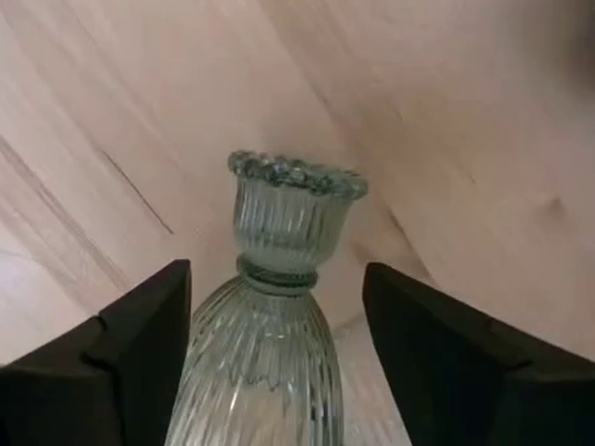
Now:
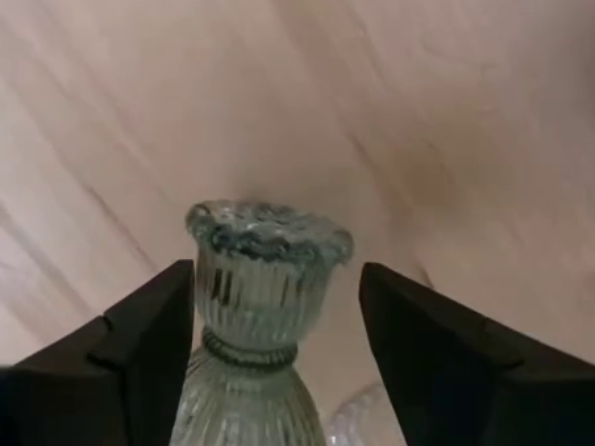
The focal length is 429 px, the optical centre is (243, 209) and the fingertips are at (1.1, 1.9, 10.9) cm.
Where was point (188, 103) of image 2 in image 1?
[185, 75]
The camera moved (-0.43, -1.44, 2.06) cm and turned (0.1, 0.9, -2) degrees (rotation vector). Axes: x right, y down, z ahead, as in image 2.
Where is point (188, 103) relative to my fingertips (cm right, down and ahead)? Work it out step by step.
Match in image 1: (185, 75)
Lens distortion: small
Corrected for the turn = (185, 75) rotated by (-0.1, -0.9, 2) degrees = (183, 73)
Parallax in y = 73 - 103 = -30 px
Pixels from centre = 73 - 209 = -136 px
Depth = (focal length * move down - pixels from centre * move ahead) / parallax = (429 * (-1.44) - (-136) * 2.06) / (-30) = (-617.76 - (-280.16)) / (-30) = -337.6 / (-30) = 11.3 cm
Right of the camera = (x - centre x) * depth / focal length = (188 - 243) * 11.3 / 429 = -1.4 cm
Down from the camera = (y - centre y) * depth / focal length = (103 - 209) * 11.3 / 429 = -2.8 cm
From the fingertips = (right, down, depth) - fingertips = (-1.4, -2.8, 11.3) - (1.1, 1.9, 10.9) = (-2.5, -4.7, 0.4) cm
Between the fingers? no
